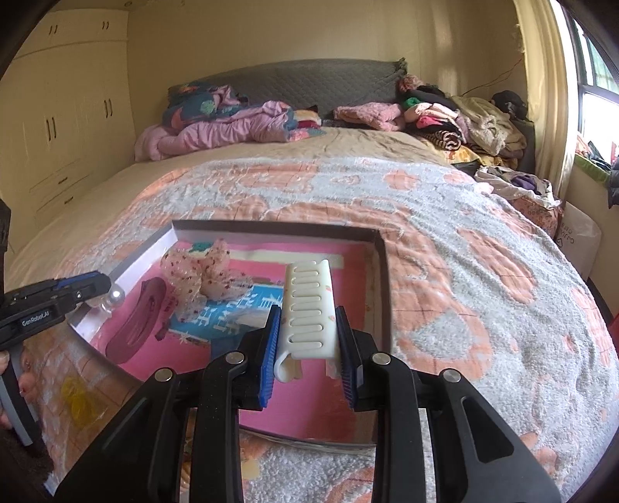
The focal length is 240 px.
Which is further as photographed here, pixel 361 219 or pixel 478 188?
pixel 478 188

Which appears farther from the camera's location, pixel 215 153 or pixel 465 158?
pixel 465 158

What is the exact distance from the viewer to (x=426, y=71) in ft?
4.757

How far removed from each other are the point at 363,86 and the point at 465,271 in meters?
1.842

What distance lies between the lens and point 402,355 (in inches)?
6.52

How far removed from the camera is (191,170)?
66.0cm

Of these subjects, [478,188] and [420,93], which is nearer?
[478,188]

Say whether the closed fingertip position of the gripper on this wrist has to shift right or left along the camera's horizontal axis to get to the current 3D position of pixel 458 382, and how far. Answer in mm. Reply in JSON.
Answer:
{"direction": "right", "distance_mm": 46}

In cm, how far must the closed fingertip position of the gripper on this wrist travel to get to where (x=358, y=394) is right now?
6.8

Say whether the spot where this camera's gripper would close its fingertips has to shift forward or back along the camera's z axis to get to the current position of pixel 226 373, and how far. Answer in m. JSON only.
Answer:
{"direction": "back", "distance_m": 0.064}

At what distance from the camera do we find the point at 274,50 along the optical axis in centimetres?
151.5

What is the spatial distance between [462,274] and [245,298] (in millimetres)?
246

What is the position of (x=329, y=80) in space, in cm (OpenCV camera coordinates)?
(17.6, -137.9, 151.0)

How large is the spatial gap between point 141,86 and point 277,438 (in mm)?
3129

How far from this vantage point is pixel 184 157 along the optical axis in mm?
1093

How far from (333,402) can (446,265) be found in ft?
0.680

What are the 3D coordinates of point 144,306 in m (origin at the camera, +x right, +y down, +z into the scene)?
(-0.163, 0.052, 0.193)

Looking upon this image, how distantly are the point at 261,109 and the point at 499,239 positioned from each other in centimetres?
118.7

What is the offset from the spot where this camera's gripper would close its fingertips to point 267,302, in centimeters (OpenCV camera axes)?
(-3.9, 0.9, 9.2)

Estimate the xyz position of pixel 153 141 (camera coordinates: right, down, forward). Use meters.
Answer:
(-0.992, -0.724, 1.165)

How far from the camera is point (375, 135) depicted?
1.153m

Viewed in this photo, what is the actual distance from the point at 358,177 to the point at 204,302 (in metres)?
0.458

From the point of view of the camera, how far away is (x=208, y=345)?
0.592 feet

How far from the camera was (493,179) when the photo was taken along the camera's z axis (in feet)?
2.967

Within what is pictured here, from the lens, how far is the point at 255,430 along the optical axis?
0.319ft

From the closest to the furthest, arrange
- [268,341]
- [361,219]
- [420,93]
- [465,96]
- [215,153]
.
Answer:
[268,341], [361,219], [215,153], [420,93], [465,96]

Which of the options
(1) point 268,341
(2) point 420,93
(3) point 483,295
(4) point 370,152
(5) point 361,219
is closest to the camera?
(1) point 268,341
